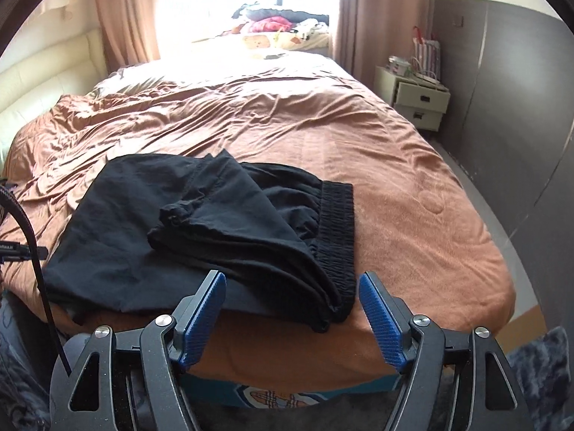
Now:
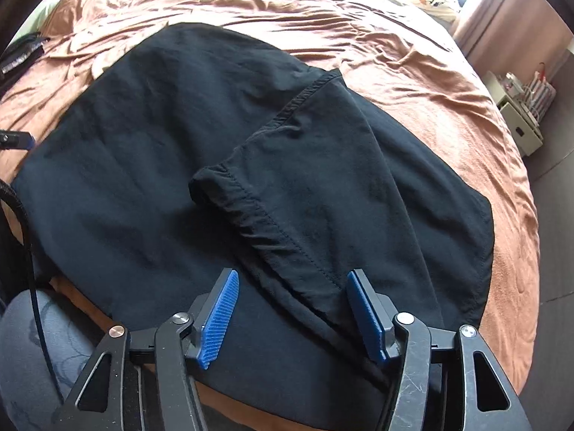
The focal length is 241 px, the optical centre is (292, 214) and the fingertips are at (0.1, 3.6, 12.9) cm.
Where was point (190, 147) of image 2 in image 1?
[144, 225]
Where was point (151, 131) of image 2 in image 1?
[122, 225]
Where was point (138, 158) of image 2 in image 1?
[120, 240]
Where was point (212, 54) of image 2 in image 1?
[139, 173]
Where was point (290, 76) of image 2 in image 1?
[184, 168]
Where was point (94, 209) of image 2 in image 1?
[103, 269]
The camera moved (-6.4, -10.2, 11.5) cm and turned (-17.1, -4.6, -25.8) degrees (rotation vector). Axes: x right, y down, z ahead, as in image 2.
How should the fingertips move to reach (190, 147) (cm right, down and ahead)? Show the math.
Same point in image 1: (144, 225)
Lens distortion: too large to triangulate
Depth by eye ≈ 16.3 cm
Right of the camera ≈ -7.6 cm
Down from the camera ≈ -5.0 cm
From the fingertips = (right, down, depth) − fingertips = (-7.6, -5.0, 16.3) − (0.1, 3.6, 12.9) = (-7.7, -8.6, 3.4) cm
Between the fingers? no
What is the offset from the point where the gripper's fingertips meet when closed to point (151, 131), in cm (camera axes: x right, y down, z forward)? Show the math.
Same point in image 1: (122, 225)
Lens distortion: too large to triangulate
Depth by eye ≈ 16.8 cm
Right of the camera ≈ -11.8 cm
Down from the camera ≈ -7.0 cm
From the fingertips = (right, down, depth) − fingertips = (-11.8, -7.0, 16.8) − (0.1, 3.6, 12.9) = (-11.9, -10.6, 3.9) cm
Between the fingers? no
